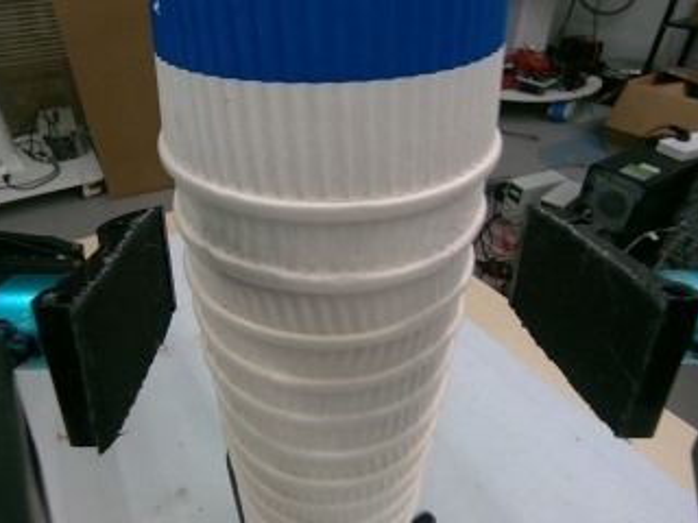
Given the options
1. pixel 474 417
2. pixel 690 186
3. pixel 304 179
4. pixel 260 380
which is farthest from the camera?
pixel 690 186

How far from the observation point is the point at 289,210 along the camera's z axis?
0.274ft

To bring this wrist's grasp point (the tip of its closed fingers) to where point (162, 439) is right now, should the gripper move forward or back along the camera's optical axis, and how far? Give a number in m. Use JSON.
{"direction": "forward", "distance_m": 0.239}

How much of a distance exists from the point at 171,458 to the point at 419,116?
1.120ft

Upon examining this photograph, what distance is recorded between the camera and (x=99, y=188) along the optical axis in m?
1.887

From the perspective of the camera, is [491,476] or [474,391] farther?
[474,391]

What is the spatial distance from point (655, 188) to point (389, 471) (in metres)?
1.507

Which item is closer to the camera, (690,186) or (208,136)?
(208,136)

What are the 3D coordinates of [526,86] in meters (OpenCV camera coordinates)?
(0.976, -0.974, 2.714)

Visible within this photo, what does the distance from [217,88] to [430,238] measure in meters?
0.048

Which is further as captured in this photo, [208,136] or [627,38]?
[627,38]

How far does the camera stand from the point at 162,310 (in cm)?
10.1

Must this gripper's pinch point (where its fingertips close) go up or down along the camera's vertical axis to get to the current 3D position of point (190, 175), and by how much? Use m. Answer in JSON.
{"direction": "up", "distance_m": 0.023}

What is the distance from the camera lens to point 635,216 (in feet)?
4.632

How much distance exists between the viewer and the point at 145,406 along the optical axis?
1.226 ft

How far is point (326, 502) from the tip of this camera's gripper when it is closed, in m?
0.075

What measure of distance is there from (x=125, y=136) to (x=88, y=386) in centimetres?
193.6

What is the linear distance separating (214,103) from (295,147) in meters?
0.016

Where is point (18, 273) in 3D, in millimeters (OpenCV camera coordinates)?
(-196, 7, 264)

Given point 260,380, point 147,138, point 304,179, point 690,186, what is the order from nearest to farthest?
point 304,179
point 260,380
point 690,186
point 147,138

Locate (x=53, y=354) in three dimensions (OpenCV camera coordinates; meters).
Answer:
(-0.045, 0.014, 0.068)

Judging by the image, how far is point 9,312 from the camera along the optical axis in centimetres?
7.4

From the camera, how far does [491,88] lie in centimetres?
9.1

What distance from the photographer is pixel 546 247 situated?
0.100 m

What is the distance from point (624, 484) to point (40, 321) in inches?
15.47

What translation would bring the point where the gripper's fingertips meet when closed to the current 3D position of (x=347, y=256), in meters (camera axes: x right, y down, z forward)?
(0.001, -0.007, -0.023)

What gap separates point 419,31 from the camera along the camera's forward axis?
0.073m
